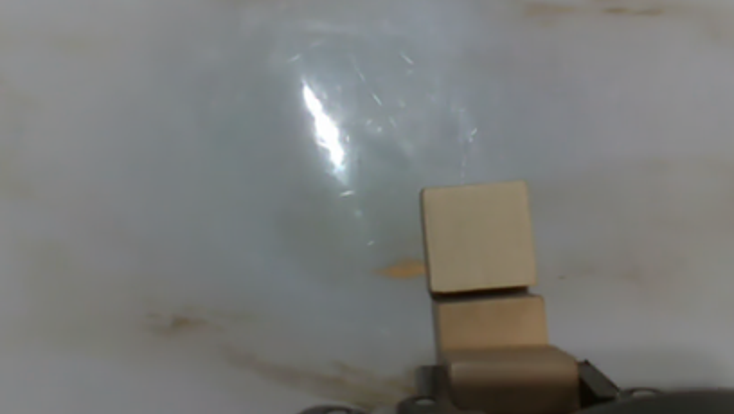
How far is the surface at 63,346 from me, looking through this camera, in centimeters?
That's 25.9 cm.
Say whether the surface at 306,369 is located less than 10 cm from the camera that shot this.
Nope.
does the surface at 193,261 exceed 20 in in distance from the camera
Nope.
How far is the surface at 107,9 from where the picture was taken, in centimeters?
Close to 26.4 cm.
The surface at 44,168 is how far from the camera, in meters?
The depth is 0.262 m.
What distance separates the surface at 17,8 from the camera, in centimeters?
It's about 26.6 cm away.
